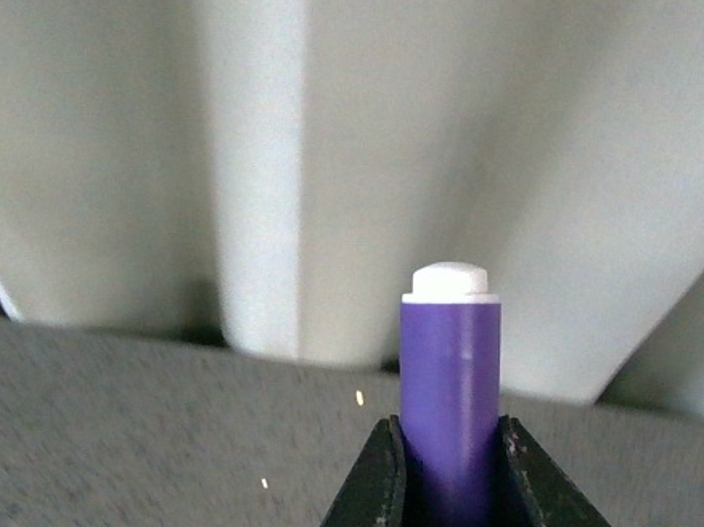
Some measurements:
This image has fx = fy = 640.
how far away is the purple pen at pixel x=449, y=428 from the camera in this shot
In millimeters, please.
88 mm
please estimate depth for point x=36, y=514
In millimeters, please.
291 mm
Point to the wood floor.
Not visible
